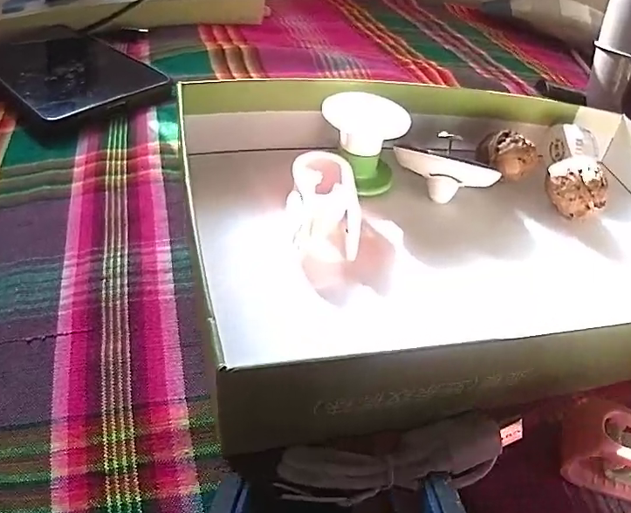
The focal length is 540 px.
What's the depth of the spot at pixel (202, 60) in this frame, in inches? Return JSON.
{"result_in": 12}
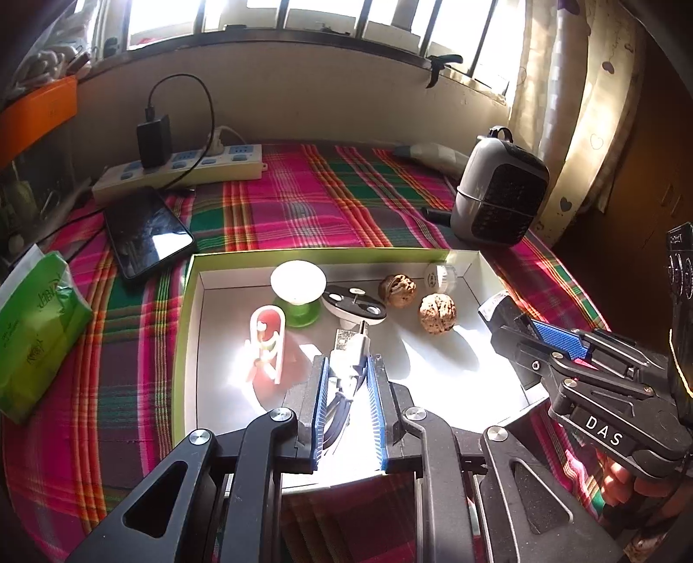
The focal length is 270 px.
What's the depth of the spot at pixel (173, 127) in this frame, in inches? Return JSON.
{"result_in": 12}
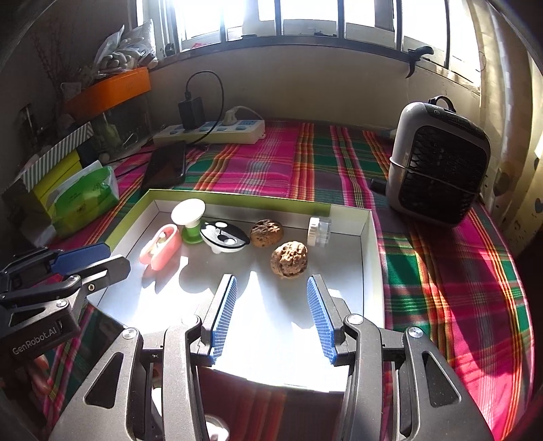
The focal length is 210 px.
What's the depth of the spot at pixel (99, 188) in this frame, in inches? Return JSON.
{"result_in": 9}
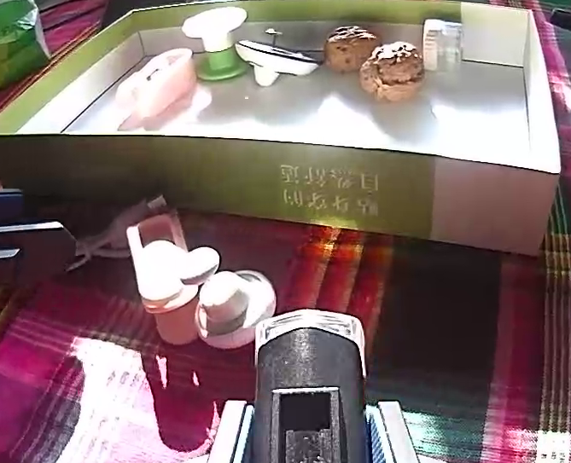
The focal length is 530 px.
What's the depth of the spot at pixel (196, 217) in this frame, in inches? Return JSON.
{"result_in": 8}
